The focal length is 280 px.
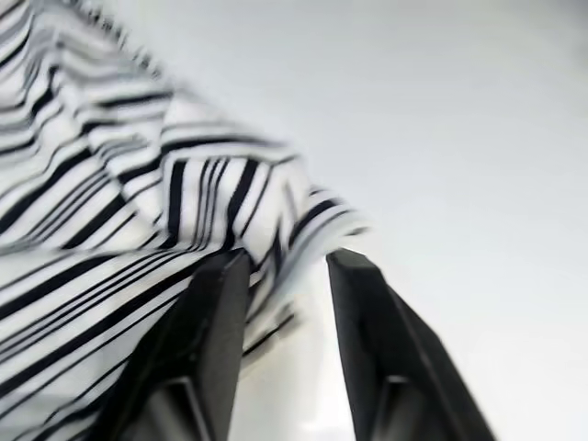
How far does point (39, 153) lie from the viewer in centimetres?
12.8

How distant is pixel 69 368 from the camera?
0.275 feet

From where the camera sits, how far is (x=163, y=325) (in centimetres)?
6.2

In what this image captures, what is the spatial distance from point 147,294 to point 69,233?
4.3cm

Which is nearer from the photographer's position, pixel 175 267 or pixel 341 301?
pixel 341 301

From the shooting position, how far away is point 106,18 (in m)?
0.201

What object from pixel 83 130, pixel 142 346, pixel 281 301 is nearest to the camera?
pixel 142 346

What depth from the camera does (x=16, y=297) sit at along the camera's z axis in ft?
0.296

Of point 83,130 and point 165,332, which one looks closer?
point 165,332

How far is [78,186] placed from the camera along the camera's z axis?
0.120 metres

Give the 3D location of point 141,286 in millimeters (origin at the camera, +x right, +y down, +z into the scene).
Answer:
(-54, 18, 100)

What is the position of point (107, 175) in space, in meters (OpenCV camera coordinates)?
(-0.081, -0.027, 0.122)

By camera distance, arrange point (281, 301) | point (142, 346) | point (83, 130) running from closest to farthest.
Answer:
point (142, 346)
point (281, 301)
point (83, 130)

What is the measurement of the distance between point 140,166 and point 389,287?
113 millimetres

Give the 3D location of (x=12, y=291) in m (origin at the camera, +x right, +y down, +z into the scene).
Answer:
(-0.093, 0.018, 0.091)

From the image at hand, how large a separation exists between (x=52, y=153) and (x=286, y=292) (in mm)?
127

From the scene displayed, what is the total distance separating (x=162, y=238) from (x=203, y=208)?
0.020 meters

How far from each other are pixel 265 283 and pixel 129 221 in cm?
6.2

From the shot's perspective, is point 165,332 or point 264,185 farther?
point 264,185

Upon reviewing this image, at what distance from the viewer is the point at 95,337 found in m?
0.089

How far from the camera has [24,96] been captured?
14.9 centimetres

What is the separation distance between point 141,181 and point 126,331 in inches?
2.42

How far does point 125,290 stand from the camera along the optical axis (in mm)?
99
